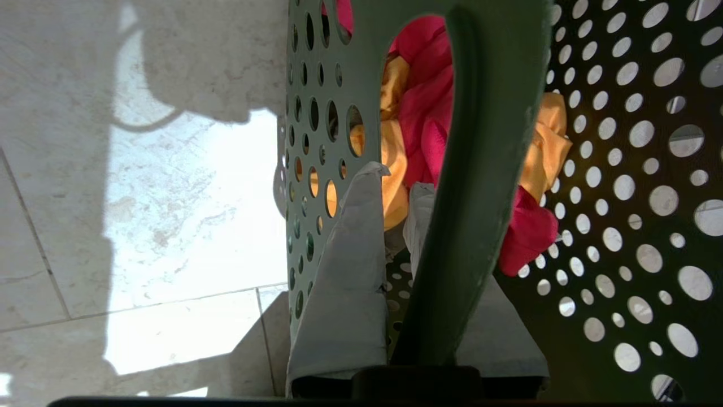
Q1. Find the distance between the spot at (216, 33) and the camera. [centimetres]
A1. 34.0 centimetres

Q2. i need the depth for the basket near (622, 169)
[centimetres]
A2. 21.8 centimetres

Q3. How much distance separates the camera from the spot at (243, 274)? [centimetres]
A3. 42.6 centimetres

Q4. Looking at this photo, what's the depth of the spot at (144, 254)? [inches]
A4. 15.4 inches

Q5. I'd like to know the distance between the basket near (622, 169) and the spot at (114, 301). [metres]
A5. 0.480 metres

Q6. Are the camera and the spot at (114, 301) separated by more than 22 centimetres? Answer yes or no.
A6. Yes

